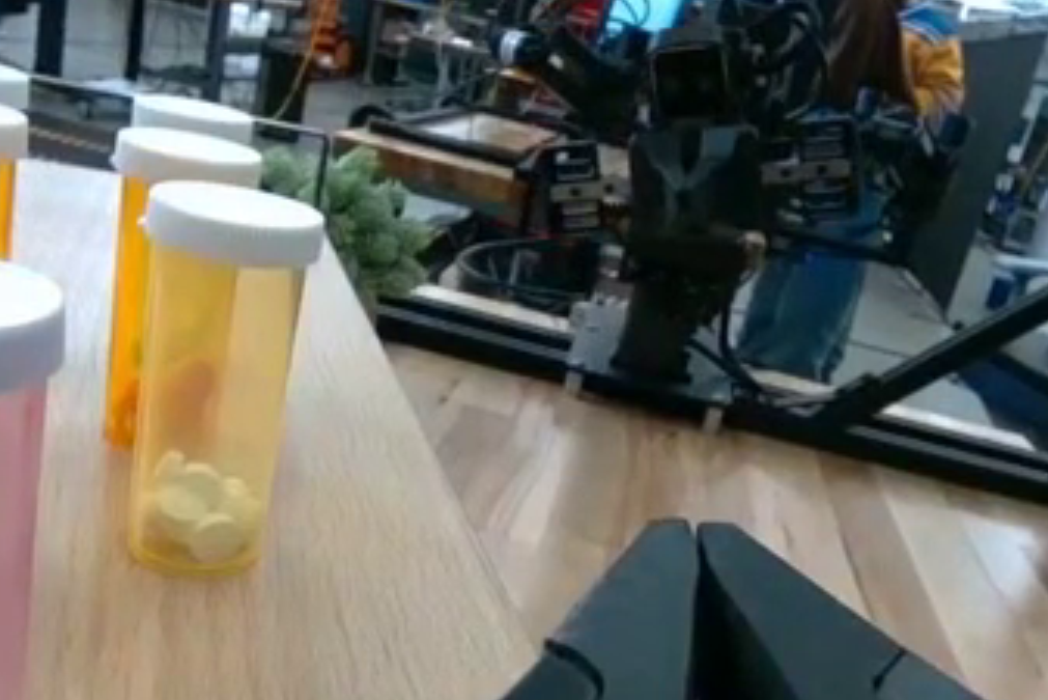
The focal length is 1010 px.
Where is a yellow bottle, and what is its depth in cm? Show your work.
Position in the image: (241, 238)
Edge pixels: (143, 375), (283, 384)
Span in the image = √((283 - 143)² + (384 - 375)²) = 140 px
Physical span ≈ 2.3 cm
Depth = focal length · physical span / span in the image = 1010 · 2.3 / 140 = 16.6 cm
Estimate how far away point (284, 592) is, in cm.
18.6
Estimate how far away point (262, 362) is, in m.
0.173
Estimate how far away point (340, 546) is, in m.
0.205
